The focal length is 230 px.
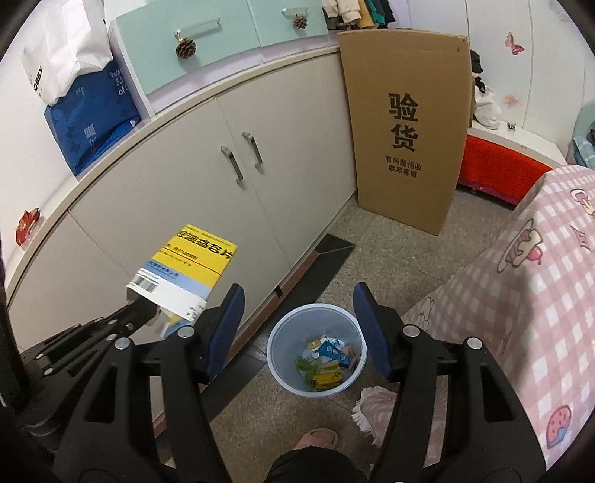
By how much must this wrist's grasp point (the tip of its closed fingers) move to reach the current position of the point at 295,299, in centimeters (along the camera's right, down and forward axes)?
(-1.7, 24.6, 75.2)

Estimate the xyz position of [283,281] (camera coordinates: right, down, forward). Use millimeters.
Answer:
(-60, 207, 888)

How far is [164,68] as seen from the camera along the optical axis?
362 millimetres

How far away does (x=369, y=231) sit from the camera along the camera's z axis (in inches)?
40.05

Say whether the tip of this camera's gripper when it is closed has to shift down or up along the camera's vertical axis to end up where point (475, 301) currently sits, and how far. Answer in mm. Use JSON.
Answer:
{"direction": "down", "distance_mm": 29}

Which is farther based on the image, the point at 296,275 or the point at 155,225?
the point at 296,275

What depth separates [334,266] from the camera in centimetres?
94.1

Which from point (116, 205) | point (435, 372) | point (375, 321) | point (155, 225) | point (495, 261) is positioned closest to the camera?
point (435, 372)

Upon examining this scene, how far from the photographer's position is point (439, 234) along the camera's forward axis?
0.910 meters

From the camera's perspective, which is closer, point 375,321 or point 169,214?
point 375,321

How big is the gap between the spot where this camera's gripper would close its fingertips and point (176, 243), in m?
0.112

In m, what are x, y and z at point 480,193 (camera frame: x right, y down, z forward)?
(1.031, -0.197, 0.992)

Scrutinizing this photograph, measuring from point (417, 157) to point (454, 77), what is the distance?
1.136 feet

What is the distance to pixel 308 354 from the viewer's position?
26.55 inches

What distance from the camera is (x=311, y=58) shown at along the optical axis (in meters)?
0.568

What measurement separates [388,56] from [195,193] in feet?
2.235

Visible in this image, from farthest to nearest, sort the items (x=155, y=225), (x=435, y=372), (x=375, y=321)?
(x=155, y=225), (x=375, y=321), (x=435, y=372)

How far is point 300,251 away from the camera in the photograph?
89.7cm

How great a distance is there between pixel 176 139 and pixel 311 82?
0.454 meters

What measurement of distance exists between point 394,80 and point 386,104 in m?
0.099

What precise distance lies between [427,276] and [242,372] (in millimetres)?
807

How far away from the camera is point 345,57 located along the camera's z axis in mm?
610

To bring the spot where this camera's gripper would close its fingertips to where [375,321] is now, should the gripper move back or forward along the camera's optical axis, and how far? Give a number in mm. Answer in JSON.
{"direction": "back", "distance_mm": 44}

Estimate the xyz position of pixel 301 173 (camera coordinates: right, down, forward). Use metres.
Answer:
(0.006, -0.179, 0.732)

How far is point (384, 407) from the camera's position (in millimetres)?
211

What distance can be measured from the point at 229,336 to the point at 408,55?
0.773 metres
